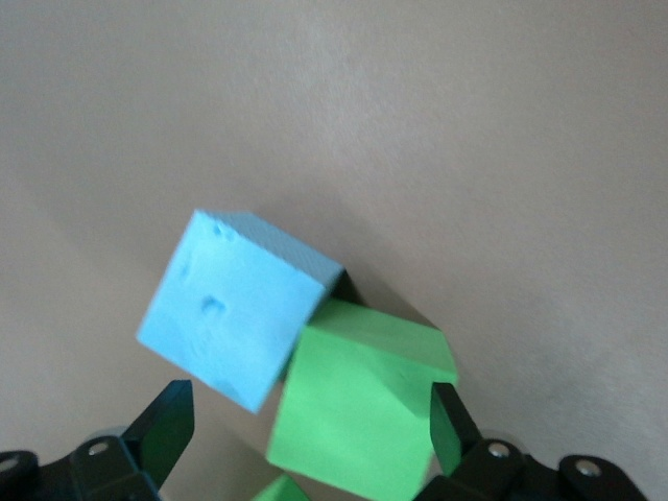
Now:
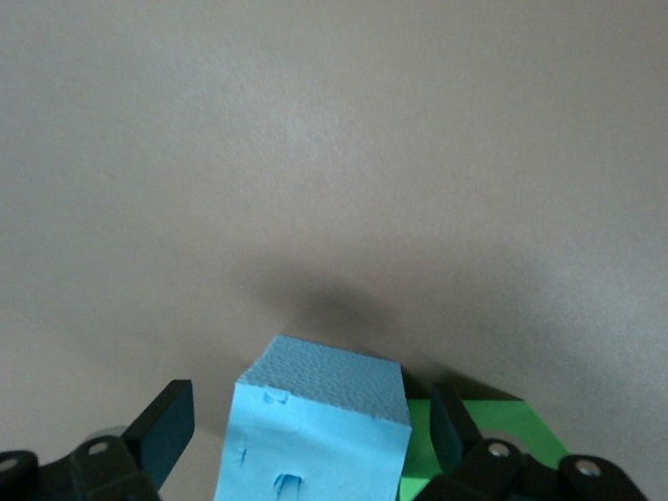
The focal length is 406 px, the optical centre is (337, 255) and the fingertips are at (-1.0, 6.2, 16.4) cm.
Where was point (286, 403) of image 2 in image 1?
[231, 239]
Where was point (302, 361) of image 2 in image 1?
[259, 228]
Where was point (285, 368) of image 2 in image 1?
[242, 225]
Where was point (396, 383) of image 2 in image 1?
[331, 270]
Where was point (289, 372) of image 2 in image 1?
[244, 227]
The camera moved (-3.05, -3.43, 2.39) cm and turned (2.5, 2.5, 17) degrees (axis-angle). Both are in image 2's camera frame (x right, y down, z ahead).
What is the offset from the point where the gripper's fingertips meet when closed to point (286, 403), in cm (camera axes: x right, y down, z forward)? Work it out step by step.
In image 1: (231, 239)
Lens distortion: small
Corrected for the turn = (231, 239) rotated by (-2.5, -2.5, -17) degrees = (215, 291)
Disparity in y = 291 − 403 = -112 px
Pixels from centre = 291 − 255 = 36 px
Depth = (focal length × move down − pixels from centre × move ahead) / disparity = (406 × (-3.43) − 36 × 2.39) / (-112) = (-1392.58 − 86.04) / (-112) = -1478.62 / (-112) = 13.2 cm
Right of the camera = (x − centre x) × depth / focal length = (286 − 337) × 13.2 / 406 = -1.7 cm
Down from the camera = (y − centre y) × depth / focal length = (403 − 255) × 13.2 / 406 = 4.8 cm
From the fingertips = (right, down, depth) − fingertips = (-1.7, 4.8, 13.2) − (-1.0, 6.2, 16.4) = (-0.7, -1.4, -3.2) cm
If I closed now, would that point be between the fingertips? maybe
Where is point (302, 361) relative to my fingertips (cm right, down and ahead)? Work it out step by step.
In image 1: (259, 228)
Lens distortion: small
Corrected for the turn = (259, 228) rotated by (-2.5, -2.5, -17) degrees = (239, 272)
Disparity in y = 272 − 361 = -89 px
Pixels from centre = 272 − 255 = 17 px
Depth = (focal length × move down − pixels from centre × move ahead) / disparity = (406 × (-3.43) − 17 × 2.39) / (-89) = (-1392.58 − 40.63) / (-89) = -1433.21 / (-89) = 16.1 cm
Right of the camera = (x − centre x) × depth / focal length = (302 − 337) × 16.1 / 406 = -1.4 cm
Down from the camera = (y − centre y) × depth / focal length = (361 − 255) × 16.1 / 406 = 4.2 cm
From the fingertips = (right, down, depth) − fingertips = (-1.4, 4.2, 16.1) − (-1.0, 6.2, 16.4) = (-0.4, -2.0, -0.3) cm
If I closed now, would that point be between the fingertips? no
